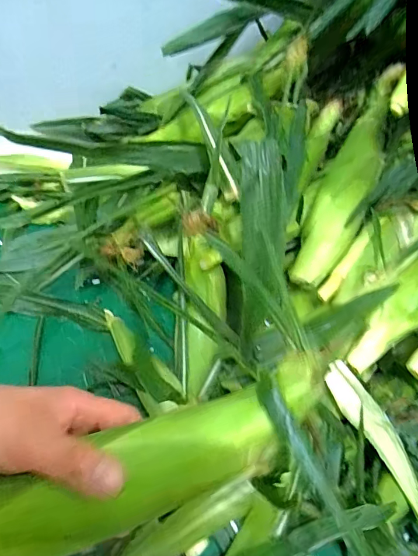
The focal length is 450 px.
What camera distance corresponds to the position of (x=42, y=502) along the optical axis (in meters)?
0.23

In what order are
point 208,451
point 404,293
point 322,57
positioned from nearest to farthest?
point 208,451 → point 404,293 → point 322,57

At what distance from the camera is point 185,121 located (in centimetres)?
58.2

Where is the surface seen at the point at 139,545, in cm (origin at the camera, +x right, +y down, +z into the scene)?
(-5.7, 22.0, 36.6)

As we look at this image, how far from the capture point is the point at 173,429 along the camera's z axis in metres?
0.25

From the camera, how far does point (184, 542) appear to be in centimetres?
38.2

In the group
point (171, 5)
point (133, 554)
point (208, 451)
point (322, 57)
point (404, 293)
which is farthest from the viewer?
point (322, 57)

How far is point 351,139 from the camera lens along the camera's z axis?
54.0 cm

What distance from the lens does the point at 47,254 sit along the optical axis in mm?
586

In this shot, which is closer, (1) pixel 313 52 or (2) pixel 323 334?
(2) pixel 323 334

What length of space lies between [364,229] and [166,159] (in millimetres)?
239

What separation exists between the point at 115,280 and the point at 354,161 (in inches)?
13.05

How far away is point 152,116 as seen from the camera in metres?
0.65

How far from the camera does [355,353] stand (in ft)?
1.54

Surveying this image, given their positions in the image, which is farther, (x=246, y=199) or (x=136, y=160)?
(x=136, y=160)

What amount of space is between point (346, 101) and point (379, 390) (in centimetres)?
37.3

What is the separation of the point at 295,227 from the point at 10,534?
44.0 cm

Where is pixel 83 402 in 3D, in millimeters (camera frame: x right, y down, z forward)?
(-77, 76, 274)

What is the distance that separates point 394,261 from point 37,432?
402 millimetres

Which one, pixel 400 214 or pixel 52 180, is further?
pixel 52 180

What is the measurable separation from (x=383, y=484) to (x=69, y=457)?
359 mm

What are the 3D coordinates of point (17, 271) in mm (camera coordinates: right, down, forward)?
(-247, -9, 576)

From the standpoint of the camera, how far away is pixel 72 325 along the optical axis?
55.6 centimetres
